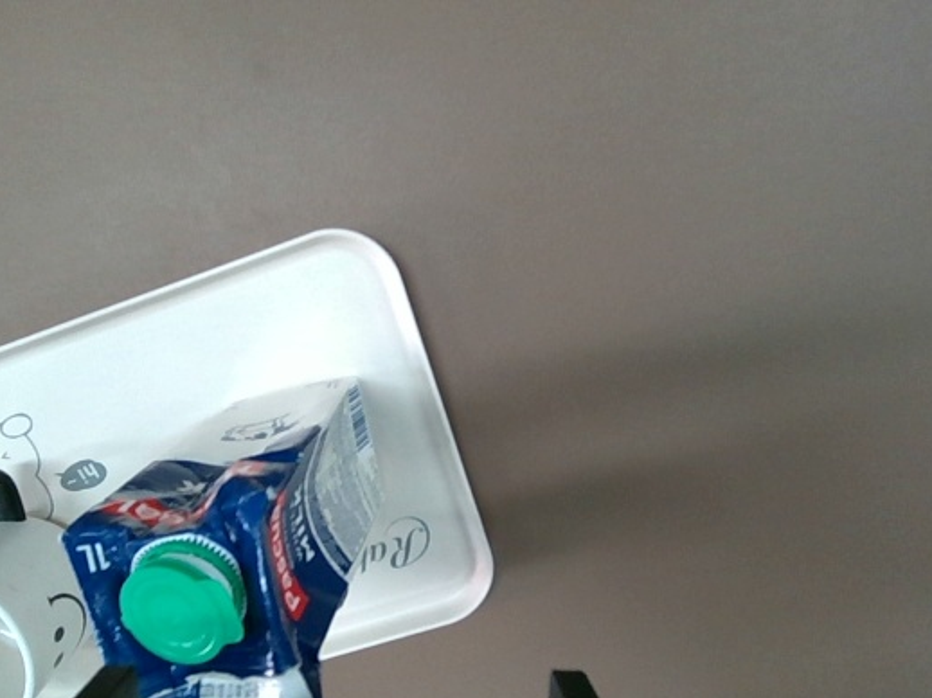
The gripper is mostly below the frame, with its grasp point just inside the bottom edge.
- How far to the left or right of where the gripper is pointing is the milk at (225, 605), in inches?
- Left: 1.3 in
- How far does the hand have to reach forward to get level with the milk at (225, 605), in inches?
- 0.6 in
